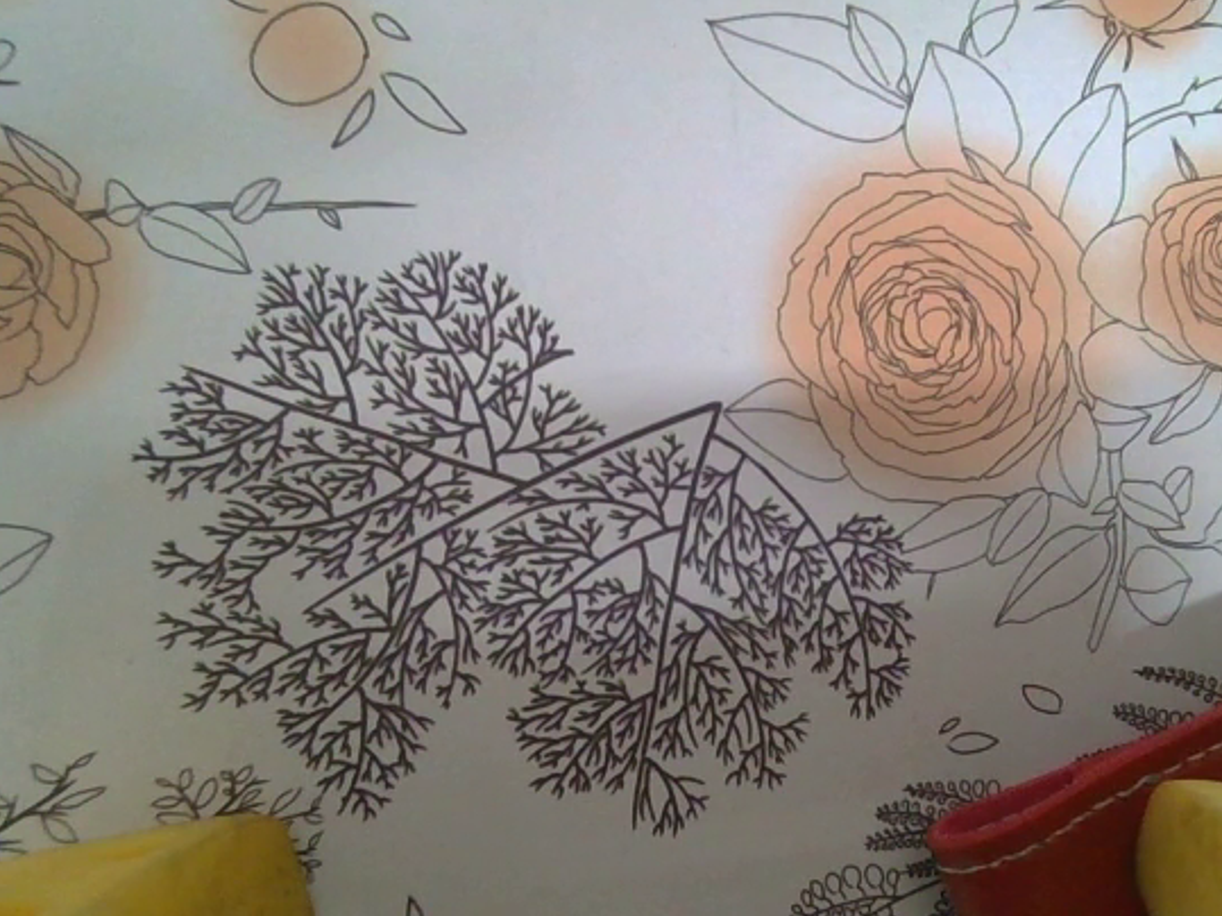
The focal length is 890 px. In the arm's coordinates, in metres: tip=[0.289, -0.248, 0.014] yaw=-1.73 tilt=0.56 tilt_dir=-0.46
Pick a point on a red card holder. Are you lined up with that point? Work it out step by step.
Red card holder: pixel (1037, 860)
Where the gripper would land: (703, 815)
Gap right in the image ≈ 0.034 m
Gap up in the image ≈ -0.005 m
Image right, in the arm's axes = (cos(yaw), sin(yaw)) = (cos(-1.73), sin(-1.73)) = (-0.159, -0.987)
Image up, in the arm's axes = (-sin(yaw), cos(yaw)) = (0.987, -0.159)
Move = gap right * image right + gap up * image up = 0.034 * (-0.159, -0.987) + (-0.005) * (0.987, -0.159) = (-0.010, -0.033) m
Target = tip + move = (0.289, -0.248) + (-0.010, -0.033) = (0.279, -0.281) m
Length of the move = sqrt((-0.010)^2 + (-0.033)^2) = 0.034 m
Lined up (within 0.02 m)? 0.034 >= 0.02, so no
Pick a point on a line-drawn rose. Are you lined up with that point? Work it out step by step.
Line-drawn rose: pixel (937, 311)
Where the gripper would land: (703, 815)
Gap right in the image ≈ 0.029 m
Gap up in the image ≈ 0.057 m
Image right, in the arm's axes = (cos(yaw), sin(yaw)) = (cos(-1.73), sin(-1.73)) = (-0.159, -0.987)
Image up, in the arm's axes = (-sin(yaw), cos(yaw)) = (0.987, -0.159)
Move = gap right * image right + gap up * image up = 0.029 * (-0.159, -0.987) + 0.057 * (0.987, -0.159) = (0.052, -0.038) m
Target = tip + move = (0.289, -0.248) + (0.052, -0.038) = (0.341, -0.286) m
Length of the move = sqrt(0.052^2 + (-0.038)^2) = 0.064 m
Lined up (within 0.02 m)? 0.064 >= 0.02, so no
